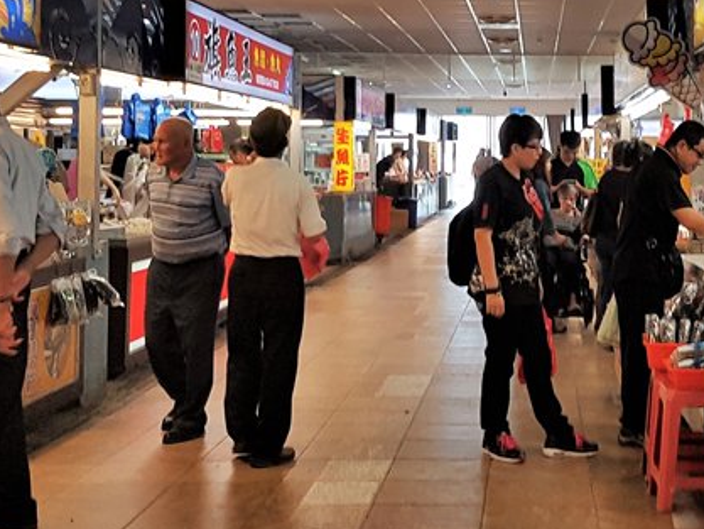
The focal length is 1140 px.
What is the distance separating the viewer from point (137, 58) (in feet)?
25.7

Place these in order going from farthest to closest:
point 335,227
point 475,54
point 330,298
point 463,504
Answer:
1. point 475,54
2. point 335,227
3. point 330,298
4. point 463,504

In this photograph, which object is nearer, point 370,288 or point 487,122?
point 370,288

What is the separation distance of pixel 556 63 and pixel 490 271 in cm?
1959

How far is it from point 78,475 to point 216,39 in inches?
204

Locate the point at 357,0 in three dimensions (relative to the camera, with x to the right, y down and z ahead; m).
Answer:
(0.07, -3.43, 14.71)

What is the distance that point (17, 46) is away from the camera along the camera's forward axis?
20.1ft

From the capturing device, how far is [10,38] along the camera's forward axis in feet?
19.6

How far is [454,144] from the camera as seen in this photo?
4325 cm

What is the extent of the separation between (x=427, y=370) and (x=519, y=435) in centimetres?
185

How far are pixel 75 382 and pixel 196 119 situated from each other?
8553 millimetres

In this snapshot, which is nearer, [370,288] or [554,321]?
[554,321]

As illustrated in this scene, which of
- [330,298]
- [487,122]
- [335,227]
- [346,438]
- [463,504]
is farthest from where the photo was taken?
[487,122]

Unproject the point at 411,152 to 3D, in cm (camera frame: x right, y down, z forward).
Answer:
(144, -269, 2745)

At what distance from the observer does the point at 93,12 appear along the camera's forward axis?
6908 mm

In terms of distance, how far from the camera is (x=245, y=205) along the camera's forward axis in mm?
5356

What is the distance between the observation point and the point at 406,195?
77.7 ft

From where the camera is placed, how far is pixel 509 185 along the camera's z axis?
5.20 m

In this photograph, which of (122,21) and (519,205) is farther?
(122,21)

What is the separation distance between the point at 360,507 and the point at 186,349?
1530 millimetres

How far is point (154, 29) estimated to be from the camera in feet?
27.0

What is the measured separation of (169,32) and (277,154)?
11.3ft

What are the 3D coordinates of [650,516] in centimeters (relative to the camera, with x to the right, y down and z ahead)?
(119, 99, 453)
